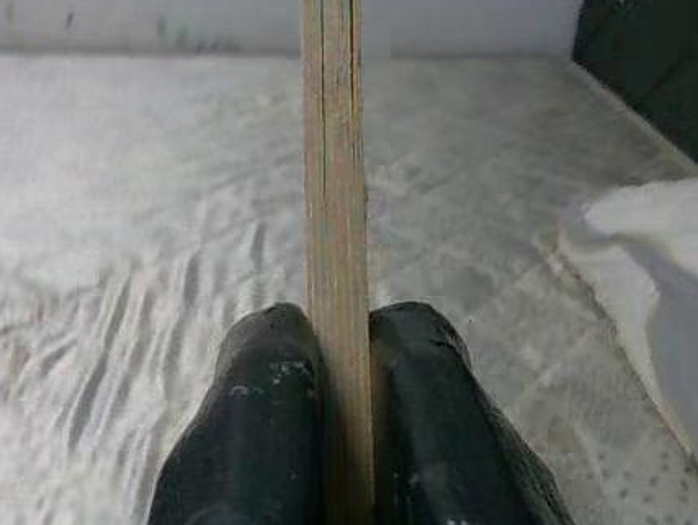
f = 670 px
i need the depth for the surface at (15, 275)
Tell me briefly.
=> 70.0 centimeters or so.
Depth to the surface at (381, 375), please. Tell me briefly.
=> Around 7.6 centimeters.
distance camera the surface at (654, 208)
Tell me briefly.
=> 66.0 centimeters.
What distance separates the surface at (97, 226) from the camera? Answer in a sentence.
=> It's 79.3 centimeters away.
What depth would a depth sensor at the camera report for the surface at (576, 290)? Tell me briefly.
=> About 74.3 centimeters from the camera.
Checking: how far is the surface at (416, 447) from the surface at (71, 219)? Tell me briefly.
=> About 82.0 centimeters.
